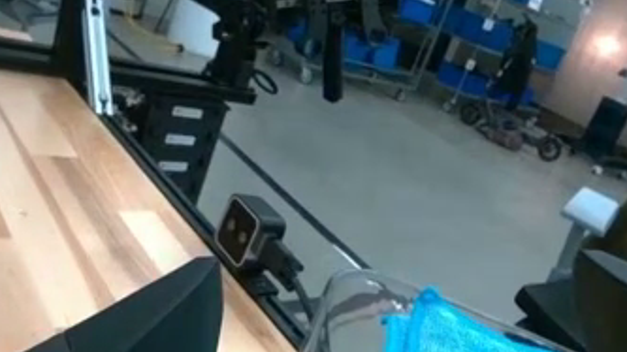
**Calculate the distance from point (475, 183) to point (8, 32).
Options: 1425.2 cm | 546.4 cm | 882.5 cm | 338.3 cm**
338.3 cm

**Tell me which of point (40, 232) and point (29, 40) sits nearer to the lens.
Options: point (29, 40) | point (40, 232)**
point (40, 232)

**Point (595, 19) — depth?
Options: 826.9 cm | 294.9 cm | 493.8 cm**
493.8 cm

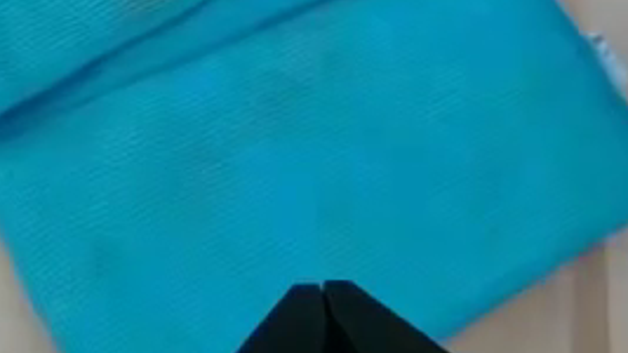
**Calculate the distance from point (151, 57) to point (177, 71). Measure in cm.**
0.9 cm.

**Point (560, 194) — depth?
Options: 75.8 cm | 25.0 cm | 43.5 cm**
25.0 cm

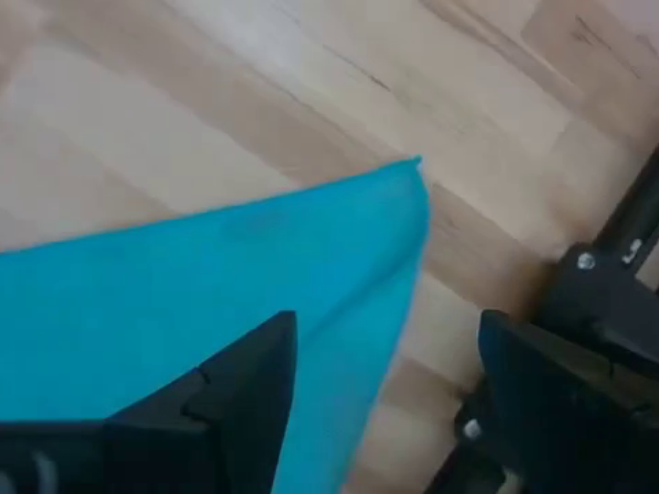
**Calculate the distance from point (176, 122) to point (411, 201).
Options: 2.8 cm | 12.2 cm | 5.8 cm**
12.2 cm

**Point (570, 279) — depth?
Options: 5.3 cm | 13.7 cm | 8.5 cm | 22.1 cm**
22.1 cm

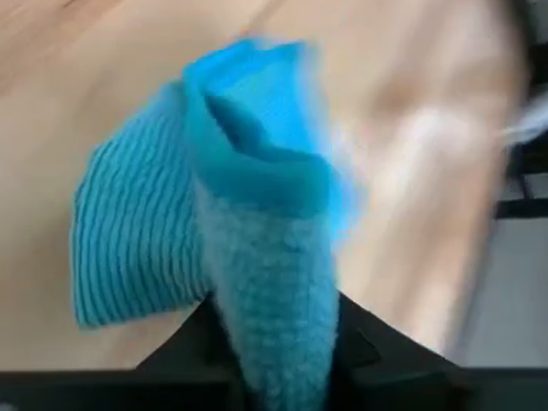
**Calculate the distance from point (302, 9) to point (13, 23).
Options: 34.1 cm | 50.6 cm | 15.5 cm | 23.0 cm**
15.5 cm

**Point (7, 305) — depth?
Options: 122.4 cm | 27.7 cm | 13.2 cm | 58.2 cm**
13.2 cm

